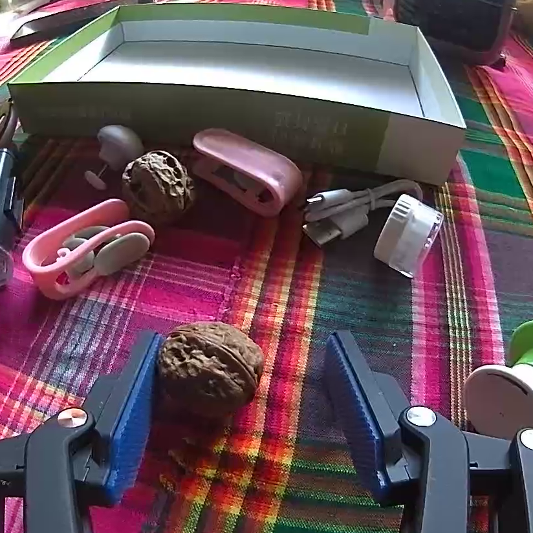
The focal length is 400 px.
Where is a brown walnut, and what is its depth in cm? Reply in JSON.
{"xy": [207, 366], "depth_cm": 10.3}
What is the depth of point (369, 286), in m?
0.144
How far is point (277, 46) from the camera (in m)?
0.281
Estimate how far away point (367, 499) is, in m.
0.094
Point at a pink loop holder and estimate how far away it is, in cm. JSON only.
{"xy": [84, 248], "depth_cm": 13.4}
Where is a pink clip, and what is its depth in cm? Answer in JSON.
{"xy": [244, 169], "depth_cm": 15.4}
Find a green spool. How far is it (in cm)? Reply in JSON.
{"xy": [529, 383], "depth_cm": 8.2}
